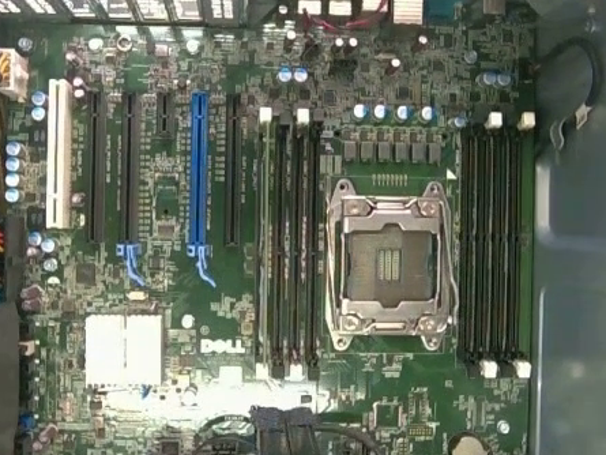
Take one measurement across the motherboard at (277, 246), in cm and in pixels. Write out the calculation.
Actual span ≈ 30.9 cm
Edges: (29, 244), (530, 250)
Span in pixels = √((530 − 29)² + (250 − 244)²) = 501 px
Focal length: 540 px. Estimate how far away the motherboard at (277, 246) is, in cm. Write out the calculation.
Distance = focal length × actual span / span in pixels = 540 × 30.9 / 501 = 33.3 cm
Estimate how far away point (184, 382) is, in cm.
32.9
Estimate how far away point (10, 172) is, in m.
0.320
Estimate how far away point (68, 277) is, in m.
0.327
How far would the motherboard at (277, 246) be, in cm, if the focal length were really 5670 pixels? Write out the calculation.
Distance = focal length × actual span / span in pixels = 5670 × 30.9 / 501 = 349.7 cm
